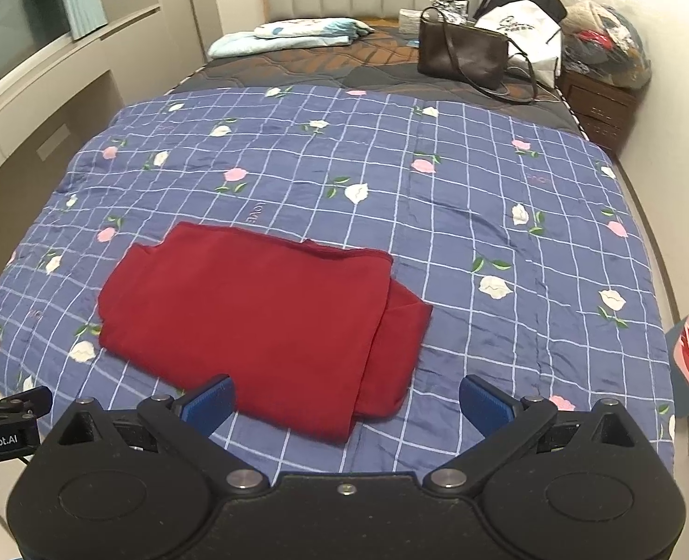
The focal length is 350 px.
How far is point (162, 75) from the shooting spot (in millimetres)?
1466

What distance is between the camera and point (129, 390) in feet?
1.336

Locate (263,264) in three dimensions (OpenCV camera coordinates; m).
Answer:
(-0.120, -0.023, 0.509)

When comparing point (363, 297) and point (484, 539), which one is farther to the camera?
point (363, 297)

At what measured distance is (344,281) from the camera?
1.556ft

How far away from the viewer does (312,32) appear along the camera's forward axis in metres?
1.167

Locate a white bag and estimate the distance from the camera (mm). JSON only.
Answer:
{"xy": [524, 26], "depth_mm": 907}

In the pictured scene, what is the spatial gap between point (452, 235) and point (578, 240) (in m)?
0.245

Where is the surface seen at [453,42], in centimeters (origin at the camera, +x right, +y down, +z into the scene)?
(34.1, -76.0, 87.3)

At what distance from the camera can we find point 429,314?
430 mm

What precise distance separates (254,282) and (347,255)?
14.1 cm

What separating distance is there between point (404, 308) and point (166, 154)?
683 millimetres

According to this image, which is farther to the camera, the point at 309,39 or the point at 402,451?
the point at 309,39

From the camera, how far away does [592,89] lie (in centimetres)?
121.3

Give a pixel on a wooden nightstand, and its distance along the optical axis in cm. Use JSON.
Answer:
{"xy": [598, 103], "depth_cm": 125.7}

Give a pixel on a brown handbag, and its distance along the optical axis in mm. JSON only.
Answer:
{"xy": [462, 60], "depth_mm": 891}

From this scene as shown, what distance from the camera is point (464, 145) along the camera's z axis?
67.2 centimetres

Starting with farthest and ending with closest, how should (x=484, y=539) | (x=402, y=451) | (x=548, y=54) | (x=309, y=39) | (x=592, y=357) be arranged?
(x=309, y=39) > (x=548, y=54) > (x=592, y=357) > (x=402, y=451) > (x=484, y=539)

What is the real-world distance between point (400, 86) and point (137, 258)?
33.77 inches

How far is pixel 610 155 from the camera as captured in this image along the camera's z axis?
57.98 inches
